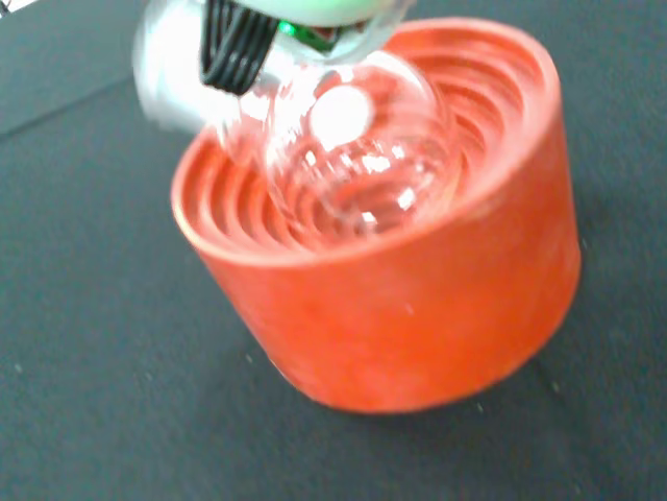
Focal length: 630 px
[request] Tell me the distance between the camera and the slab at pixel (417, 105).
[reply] I can't tell, because I don't see any slab.
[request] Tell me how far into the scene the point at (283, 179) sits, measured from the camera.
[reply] The camera is 0.153 m from the point at (283, 179).
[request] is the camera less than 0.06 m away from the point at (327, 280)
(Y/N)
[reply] N.
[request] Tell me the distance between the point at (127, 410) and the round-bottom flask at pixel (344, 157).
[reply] Around 0.097 m.
